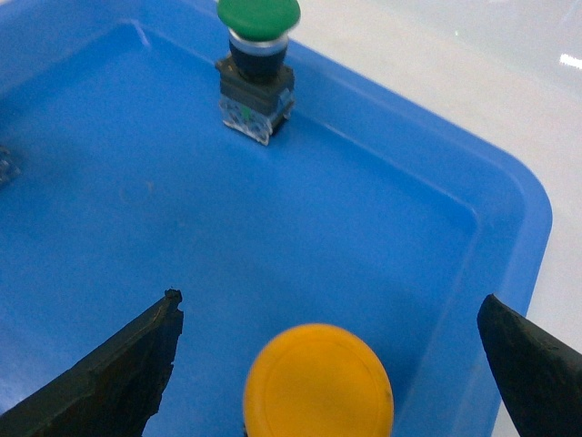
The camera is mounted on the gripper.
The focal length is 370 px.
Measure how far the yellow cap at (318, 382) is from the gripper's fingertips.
2.0 cm
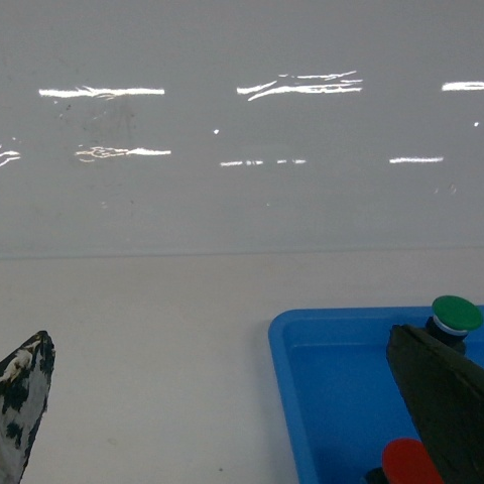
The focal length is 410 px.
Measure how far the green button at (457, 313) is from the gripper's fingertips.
33.6 cm
